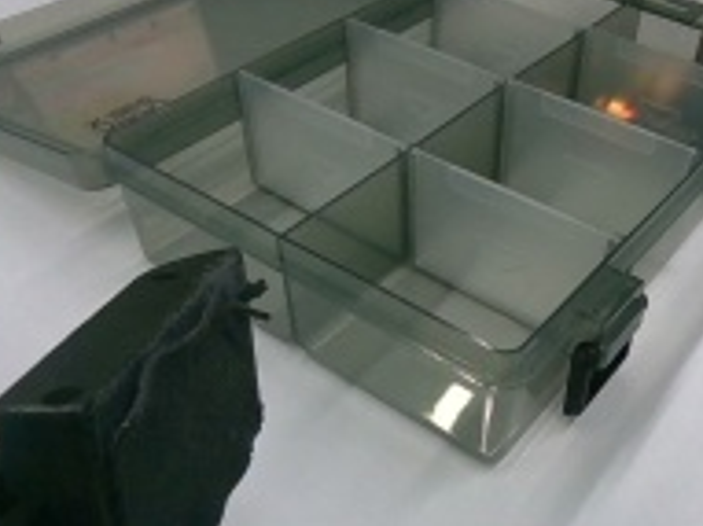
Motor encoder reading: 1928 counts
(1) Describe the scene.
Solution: An open, see-through grey-green plastic case with several compartments sits on a white surface. A dark, rough-edged gripper part comes in from the lower left. A small orange glow shows in a compartment at the upper right.
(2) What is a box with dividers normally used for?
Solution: It is used to store small items and keep them sorted.
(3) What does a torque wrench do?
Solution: It tightens a bolt or nut to a chosen torque.
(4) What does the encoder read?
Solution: 1928 counts
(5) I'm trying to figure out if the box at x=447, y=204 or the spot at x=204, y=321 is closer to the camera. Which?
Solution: the spot at x=204, y=321
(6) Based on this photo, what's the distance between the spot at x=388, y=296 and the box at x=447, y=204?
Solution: 53mm
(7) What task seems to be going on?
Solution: Possibly reaching toward an open organizer box
